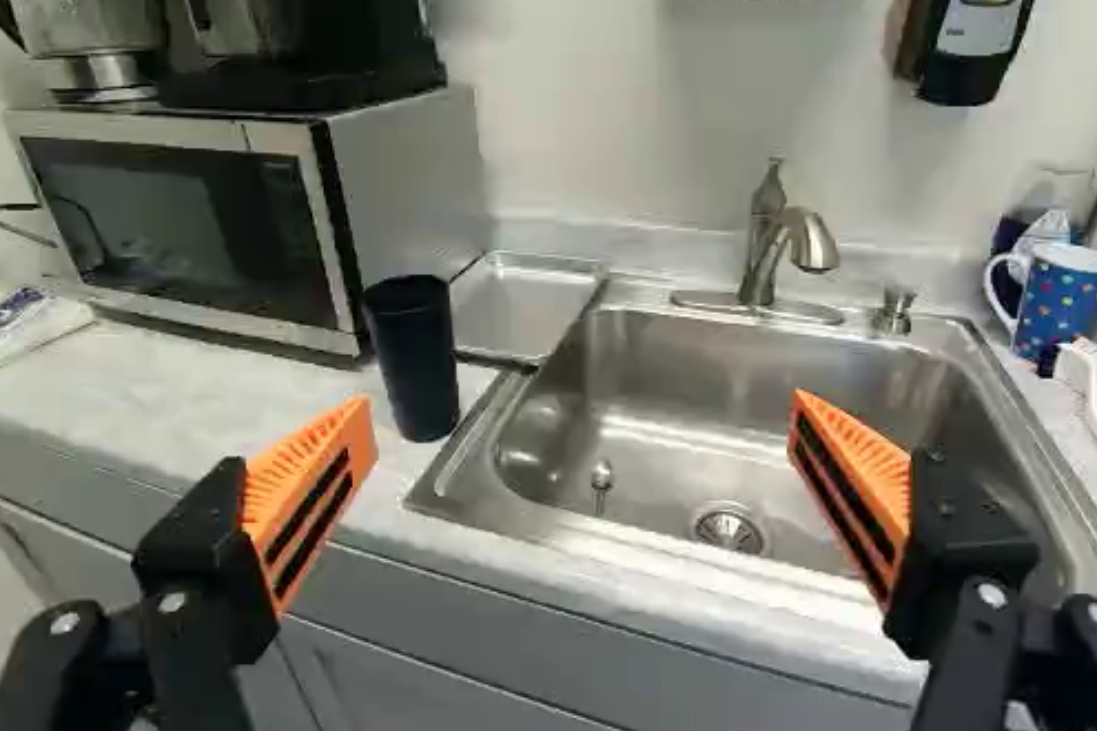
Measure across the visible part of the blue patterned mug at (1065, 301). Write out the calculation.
True size ≈ 12.2 cm
Opposite edges: (1038, 246), (1082, 336)
Size in the image = √((1082 - 1038)² + (336 - 246)²) = 100 px
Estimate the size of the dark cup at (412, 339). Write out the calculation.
True size ≈ 17.8 cm
Opposite edges: (403, 276), (426, 439)
Size in the image = √((426 - 403)² + (439 - 276)²) = 165 px
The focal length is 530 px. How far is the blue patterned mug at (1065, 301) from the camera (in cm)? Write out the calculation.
Depth = focal length · true size / size in the image = 530 · 12.2 / 100 = 64.7 cm
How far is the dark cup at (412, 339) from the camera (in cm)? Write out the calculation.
Depth = focal length · true size / size in the image = 530 · 17.8 / 165 = 57.2 cm
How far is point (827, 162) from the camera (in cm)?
81.3
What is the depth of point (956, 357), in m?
0.707
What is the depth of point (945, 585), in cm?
10.9
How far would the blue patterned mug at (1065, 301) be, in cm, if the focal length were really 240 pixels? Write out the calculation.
Depth = focal length · true size / size in the image = 240 · 12.2 / 100 = 29.3 cm
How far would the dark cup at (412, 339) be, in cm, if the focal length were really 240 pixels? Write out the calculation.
Depth = focal length · true size / size in the image = 240 · 17.8 / 165 = 25.9 cm
